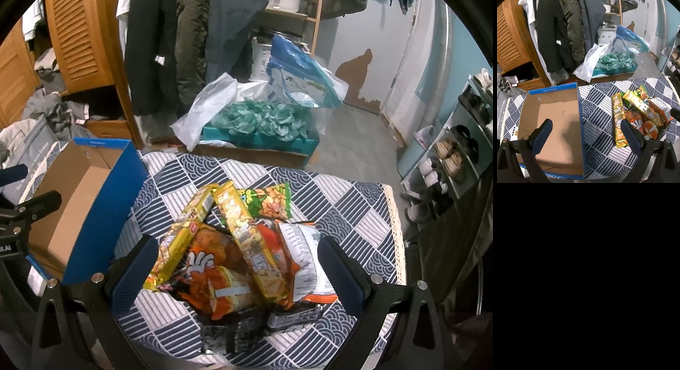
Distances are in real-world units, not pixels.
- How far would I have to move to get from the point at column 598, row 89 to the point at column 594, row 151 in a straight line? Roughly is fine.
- about 11 inches
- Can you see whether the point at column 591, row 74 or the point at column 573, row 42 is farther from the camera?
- the point at column 591, row 74
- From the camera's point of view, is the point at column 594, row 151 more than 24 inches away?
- no
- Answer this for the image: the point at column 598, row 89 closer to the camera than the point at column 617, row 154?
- no
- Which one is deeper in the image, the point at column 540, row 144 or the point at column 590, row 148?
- the point at column 590, row 148
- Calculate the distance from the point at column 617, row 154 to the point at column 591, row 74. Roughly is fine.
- about 17 inches
